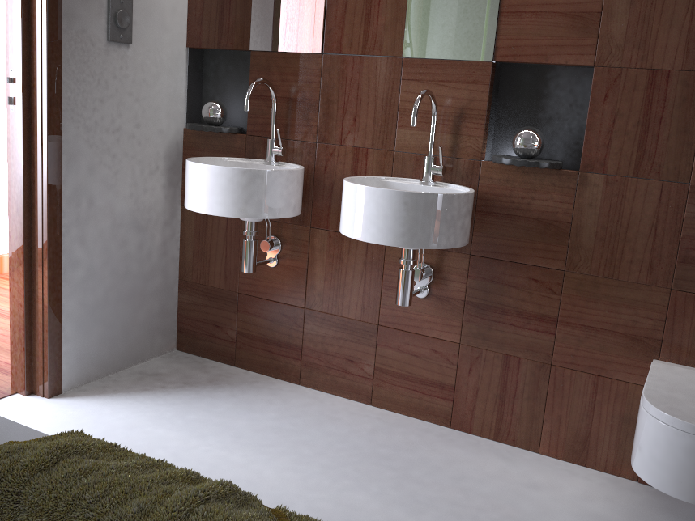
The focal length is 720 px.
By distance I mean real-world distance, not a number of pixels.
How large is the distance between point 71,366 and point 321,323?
92 centimetres

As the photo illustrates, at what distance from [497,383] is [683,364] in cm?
59

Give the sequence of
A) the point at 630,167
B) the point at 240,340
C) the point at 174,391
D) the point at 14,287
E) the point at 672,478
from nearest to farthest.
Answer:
the point at 672,478 → the point at 630,167 → the point at 14,287 → the point at 174,391 → the point at 240,340

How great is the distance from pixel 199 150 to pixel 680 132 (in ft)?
5.81

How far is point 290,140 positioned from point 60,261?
92cm

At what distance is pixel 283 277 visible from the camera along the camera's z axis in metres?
2.80

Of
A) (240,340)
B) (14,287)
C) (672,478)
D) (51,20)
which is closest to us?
(672,478)

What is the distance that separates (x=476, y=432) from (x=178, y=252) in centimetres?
142

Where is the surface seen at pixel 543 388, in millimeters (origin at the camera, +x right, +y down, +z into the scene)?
(650, 425, 2376)

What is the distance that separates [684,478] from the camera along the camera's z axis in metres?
1.69

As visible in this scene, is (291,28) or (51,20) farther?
(291,28)

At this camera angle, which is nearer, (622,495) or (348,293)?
(622,495)

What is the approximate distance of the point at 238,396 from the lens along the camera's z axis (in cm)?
269

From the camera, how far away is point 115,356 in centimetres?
281

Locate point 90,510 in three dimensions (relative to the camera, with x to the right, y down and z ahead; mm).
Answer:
(-364, 353, 1023)

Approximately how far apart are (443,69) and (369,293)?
0.83m

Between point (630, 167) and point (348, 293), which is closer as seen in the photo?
point (630, 167)

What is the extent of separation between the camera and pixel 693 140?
6.75ft

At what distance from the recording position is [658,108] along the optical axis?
209 centimetres

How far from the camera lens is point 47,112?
2339 millimetres

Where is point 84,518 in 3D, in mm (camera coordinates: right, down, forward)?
(-369, 363, 1015)

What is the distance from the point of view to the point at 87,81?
2.46m

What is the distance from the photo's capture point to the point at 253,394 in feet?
8.94
